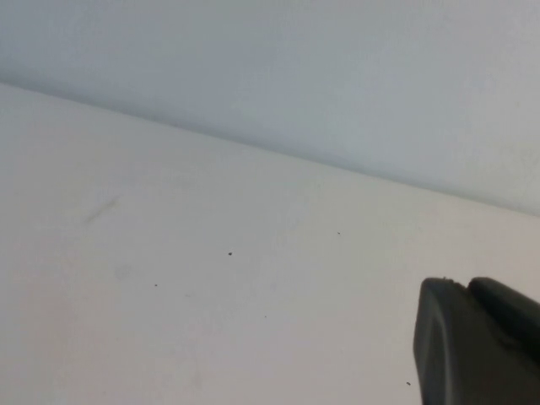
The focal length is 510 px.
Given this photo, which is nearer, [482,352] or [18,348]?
[482,352]

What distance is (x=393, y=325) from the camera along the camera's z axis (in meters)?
0.444

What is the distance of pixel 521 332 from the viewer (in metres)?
0.088

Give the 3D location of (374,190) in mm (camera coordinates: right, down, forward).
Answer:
(149, -27, 709)

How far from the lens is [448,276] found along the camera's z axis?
1.748 feet

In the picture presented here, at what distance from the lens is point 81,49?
75.3 cm

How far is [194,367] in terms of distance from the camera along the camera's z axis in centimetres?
36.9

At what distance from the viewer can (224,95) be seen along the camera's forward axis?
2.428 feet

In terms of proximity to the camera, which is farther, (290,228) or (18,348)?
(290,228)

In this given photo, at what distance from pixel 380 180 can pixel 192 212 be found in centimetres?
30.6

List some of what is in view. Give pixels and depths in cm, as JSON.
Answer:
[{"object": "pale wall", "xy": [337, 76], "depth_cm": 68.5}]

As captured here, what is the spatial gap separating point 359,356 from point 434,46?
1.364 ft

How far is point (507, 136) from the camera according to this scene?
678mm

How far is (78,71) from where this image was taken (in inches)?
30.46

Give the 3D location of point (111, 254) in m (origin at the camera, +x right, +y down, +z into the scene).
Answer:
(-0.143, 0.042, 0.472)

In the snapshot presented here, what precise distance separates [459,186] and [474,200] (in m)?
0.028

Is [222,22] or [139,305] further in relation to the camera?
[222,22]

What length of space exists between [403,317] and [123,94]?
0.541 metres
